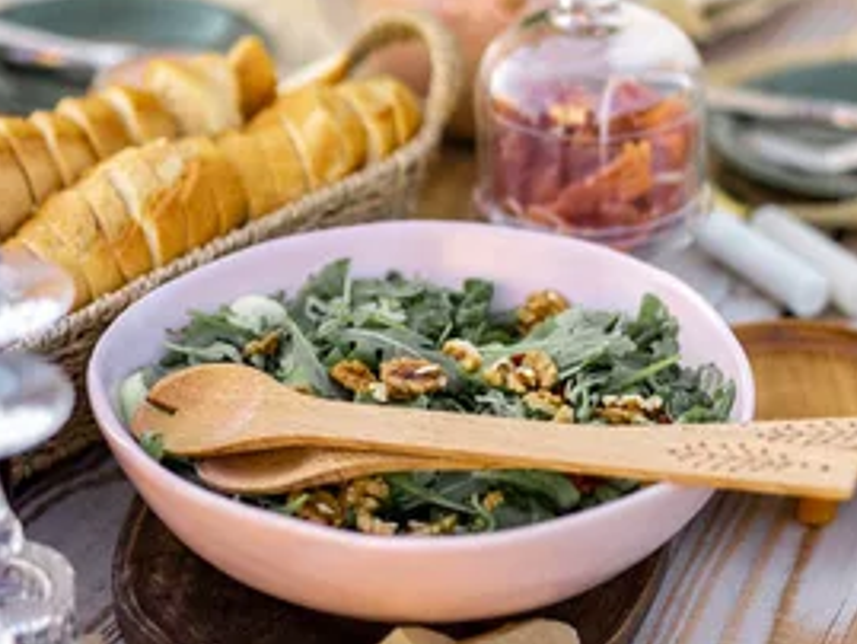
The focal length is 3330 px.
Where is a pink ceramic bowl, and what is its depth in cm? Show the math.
Location: (409, 559)
Opposite edges: (109, 438), (747, 419)
Apparent size = sqrt((747 - 109)^2 + (438 - 419)^2) = 638 px
Physical size ≈ 24.9 cm
Depth = focal length * physical size / apparent size = 3330 * 24.9 / 638 = 130.0 cm
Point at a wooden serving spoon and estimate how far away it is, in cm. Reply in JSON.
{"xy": [498, 441], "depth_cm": 130.9}
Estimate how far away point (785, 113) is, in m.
1.811
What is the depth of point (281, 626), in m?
1.353
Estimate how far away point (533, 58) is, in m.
1.635
